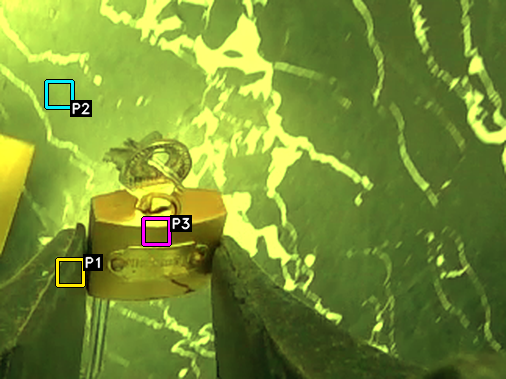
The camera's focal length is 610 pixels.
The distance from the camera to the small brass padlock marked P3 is 127 mm.
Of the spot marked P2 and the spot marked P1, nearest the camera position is the spot marked P1.
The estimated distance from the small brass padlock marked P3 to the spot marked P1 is 20 mm.
